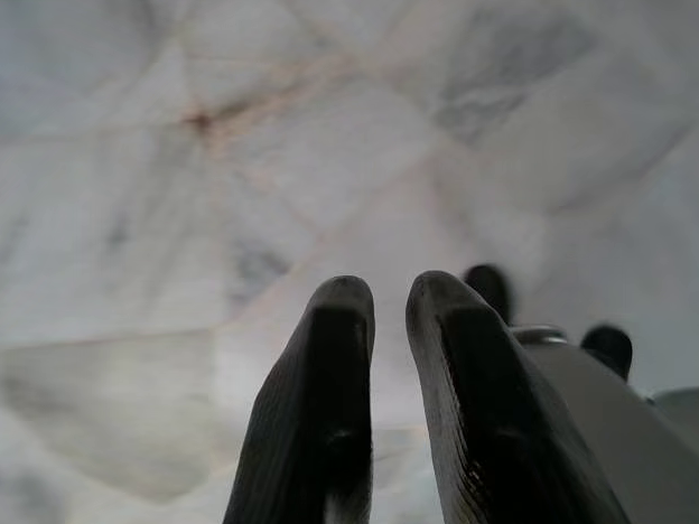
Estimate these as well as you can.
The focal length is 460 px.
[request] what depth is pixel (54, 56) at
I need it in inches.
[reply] 32.5 inches
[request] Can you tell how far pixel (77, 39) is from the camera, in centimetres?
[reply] 82.2 centimetres
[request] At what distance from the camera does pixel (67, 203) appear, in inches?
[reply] 31.7 inches
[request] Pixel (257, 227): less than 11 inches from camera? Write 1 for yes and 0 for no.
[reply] 0
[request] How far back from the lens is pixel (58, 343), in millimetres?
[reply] 802 millimetres
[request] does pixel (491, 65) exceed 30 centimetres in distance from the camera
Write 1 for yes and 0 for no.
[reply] 1
